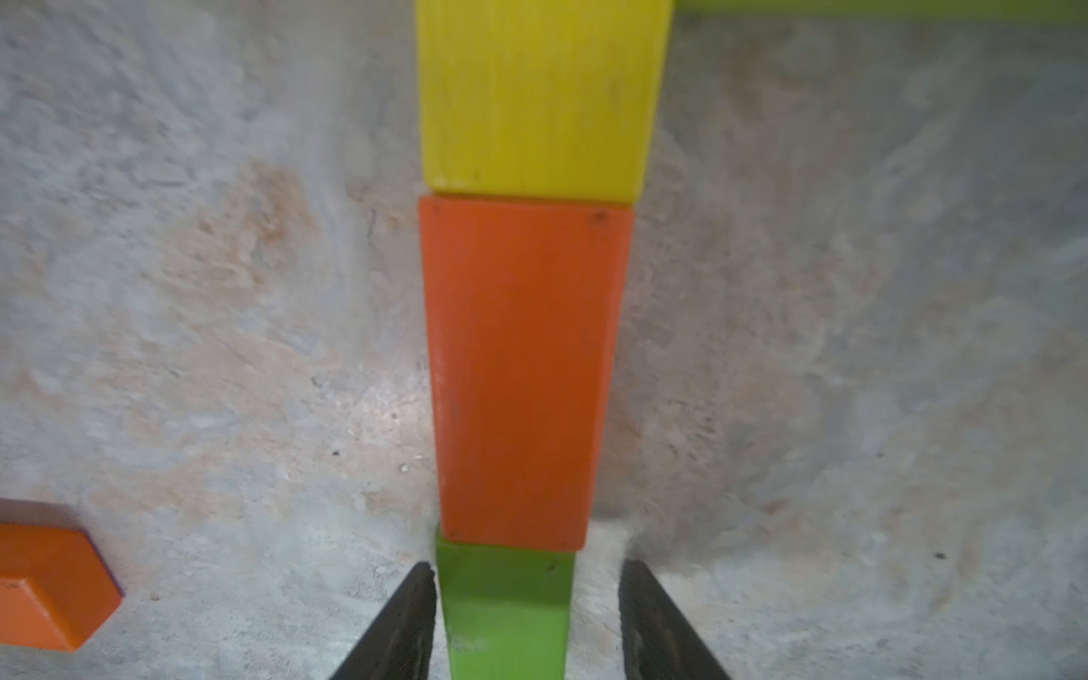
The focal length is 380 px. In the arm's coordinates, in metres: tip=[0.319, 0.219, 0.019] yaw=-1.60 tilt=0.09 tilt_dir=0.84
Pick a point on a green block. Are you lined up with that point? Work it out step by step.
Green block: pixel (504, 586)
Going straight down, the gripper lands at: (530, 577)
Error right in the image: about -0.005 m
Error up in the image: about 0.009 m, ignoring height (the point only appears below the landing spot because of the viewpoint)
Image right, in the arm's axes = (cos(yaw), sin(yaw)) = (cos(-1.60), sin(-1.60)) = (-0.029, -1.000)
Image up, in the arm's axes = (-sin(yaw), cos(yaw)) = (1.000, -0.029)
Move = error right * image right + error up * image up = -0.005 * (-0.029, -1.000) + 0.009 * (1.000, -0.029) = (0.009, 0.005) m
Target = tip + move = (0.319, 0.219) + (0.009, 0.005) = (0.328, 0.224) m
Length of the move = sqrt(0.009^2 + 0.005^2) = 0.010 m
Lined up (within 0.02 m)? 0.010 < 0.02, so yes
